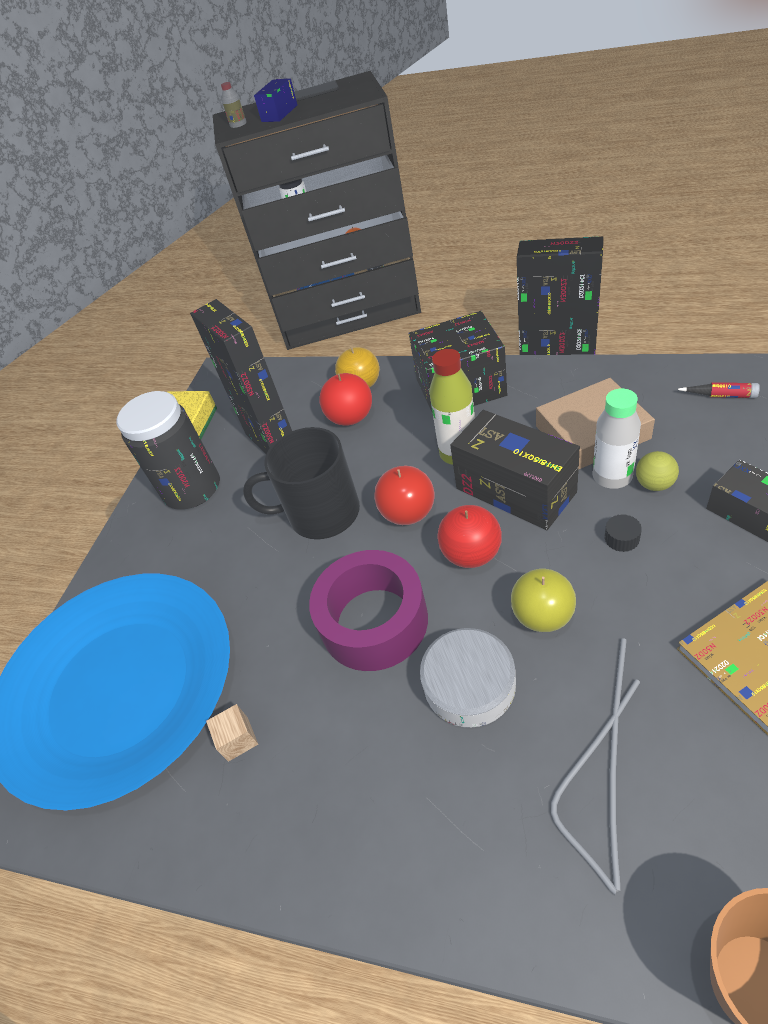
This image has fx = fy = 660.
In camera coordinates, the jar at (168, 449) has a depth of 29.9 inches.
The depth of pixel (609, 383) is 31.5 inches.
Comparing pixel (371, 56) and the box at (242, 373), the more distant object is pixel (371, 56).
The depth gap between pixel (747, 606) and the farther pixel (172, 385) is 78.6 inches.
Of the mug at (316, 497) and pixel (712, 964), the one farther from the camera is the mug at (316, 497).
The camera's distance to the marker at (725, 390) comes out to 30.9 inches.
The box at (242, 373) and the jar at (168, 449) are 4.8 inches apart.
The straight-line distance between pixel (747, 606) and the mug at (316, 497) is 17.0 inches.
